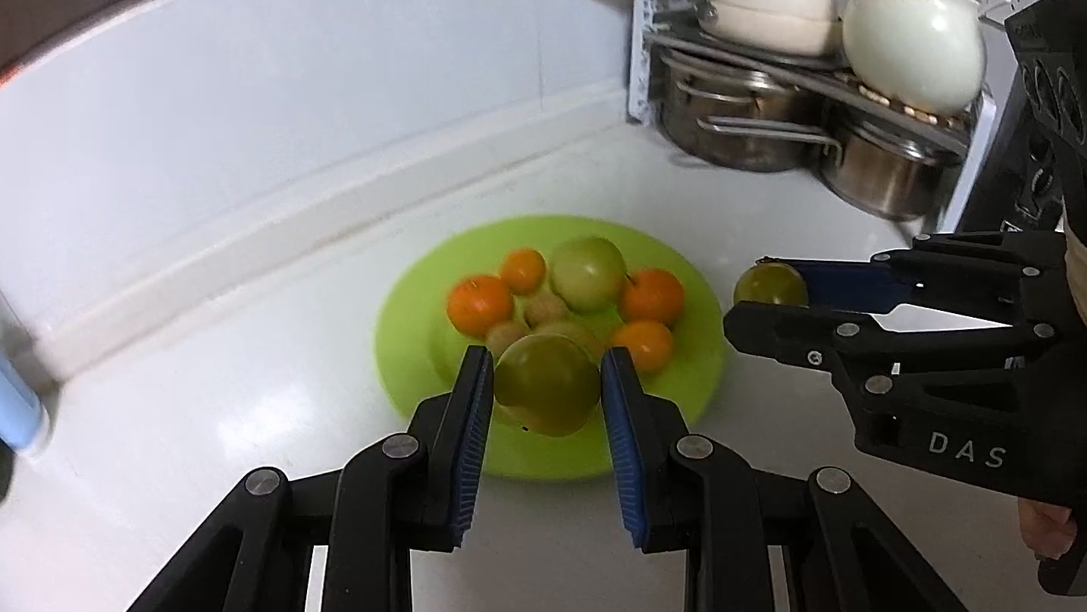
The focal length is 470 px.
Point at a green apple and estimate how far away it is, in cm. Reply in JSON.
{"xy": [587, 268], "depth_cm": 28.9}
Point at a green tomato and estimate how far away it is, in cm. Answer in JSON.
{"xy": [772, 282], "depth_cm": 15.0}
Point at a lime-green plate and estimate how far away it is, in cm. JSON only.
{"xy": [419, 350], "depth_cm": 27.4}
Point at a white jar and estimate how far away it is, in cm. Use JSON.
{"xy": [912, 36], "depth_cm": 27.3}
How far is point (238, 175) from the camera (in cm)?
31.9
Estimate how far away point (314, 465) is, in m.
0.219
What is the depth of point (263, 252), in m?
0.347
